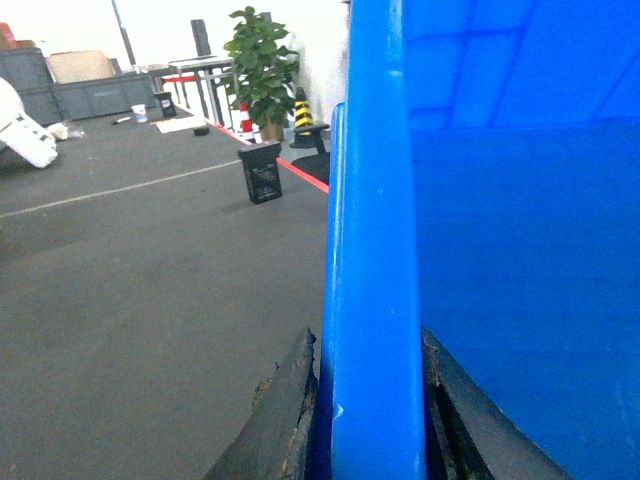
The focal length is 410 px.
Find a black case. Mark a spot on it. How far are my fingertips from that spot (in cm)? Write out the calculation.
Where the fingertips would meet: pixel (363, 339), depth ≈ 10.0 cm
Black case: pixel (260, 172), depth ≈ 97.1 cm
Forward = object depth − fingertip depth = 97.1 − 10.0 = 87.1 cm
Right of the fingertips ≈ -17.2 cm
Down from the fingertips ≈ -20.6 cm
Distance = √(forward² + right² + down²) = √(87.1² + (-17.2)² + (-20.6)²) = 91.1 cm
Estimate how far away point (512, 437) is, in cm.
6.6
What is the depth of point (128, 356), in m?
0.54
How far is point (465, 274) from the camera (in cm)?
25.0
